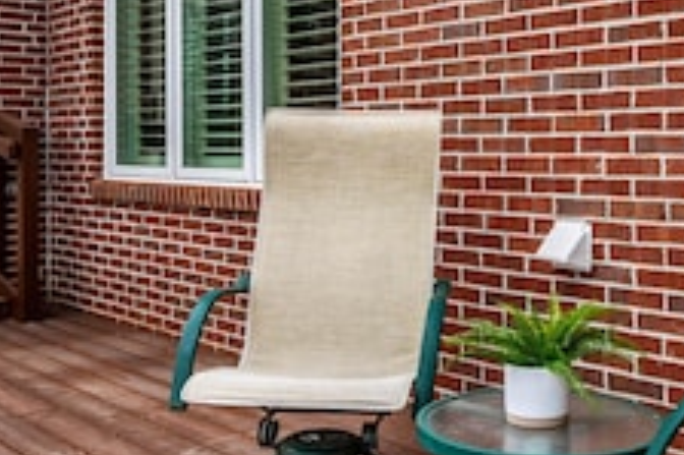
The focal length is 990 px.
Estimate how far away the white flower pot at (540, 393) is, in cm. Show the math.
Endpoints: (502, 396), (571, 396)
True size ≈ 14.3 cm
Apparent size = 571 − 502 = 69 px
Distance from the camera = focal length × true size / apparent size = 990 × 14.3 / 69 = 205.2 cm
